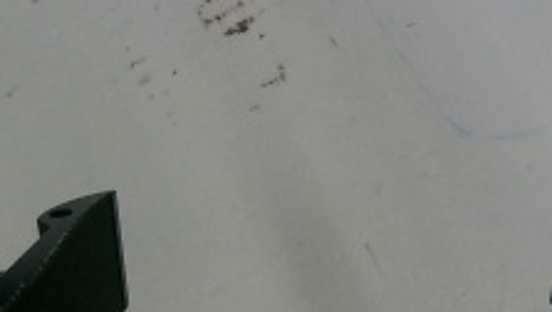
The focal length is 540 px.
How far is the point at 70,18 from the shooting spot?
0.284m

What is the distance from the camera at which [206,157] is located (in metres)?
0.260

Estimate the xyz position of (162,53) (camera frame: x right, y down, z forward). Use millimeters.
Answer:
(-57, -52, 276)

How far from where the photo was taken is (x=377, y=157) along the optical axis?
257mm

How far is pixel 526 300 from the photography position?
0.237 m

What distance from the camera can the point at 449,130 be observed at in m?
0.259

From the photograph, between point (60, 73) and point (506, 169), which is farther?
point (60, 73)

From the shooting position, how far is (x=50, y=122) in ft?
0.882

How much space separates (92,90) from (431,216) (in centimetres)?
17.7

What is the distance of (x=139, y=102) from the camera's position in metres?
0.269

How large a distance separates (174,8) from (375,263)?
0.163m

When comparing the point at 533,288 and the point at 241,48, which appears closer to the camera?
the point at 533,288

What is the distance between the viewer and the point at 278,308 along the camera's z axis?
240 mm

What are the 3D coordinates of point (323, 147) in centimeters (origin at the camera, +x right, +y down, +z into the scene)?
(2.3, -0.4, 25.9)

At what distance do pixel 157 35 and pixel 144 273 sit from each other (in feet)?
0.393

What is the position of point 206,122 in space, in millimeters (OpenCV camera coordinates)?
(-34, -16, 265)

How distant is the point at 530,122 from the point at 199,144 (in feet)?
0.526

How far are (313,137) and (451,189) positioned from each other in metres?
0.070

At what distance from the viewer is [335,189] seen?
0.254 meters

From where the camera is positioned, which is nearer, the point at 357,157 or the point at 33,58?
the point at 357,157

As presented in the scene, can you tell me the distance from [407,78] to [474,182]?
0.197 feet
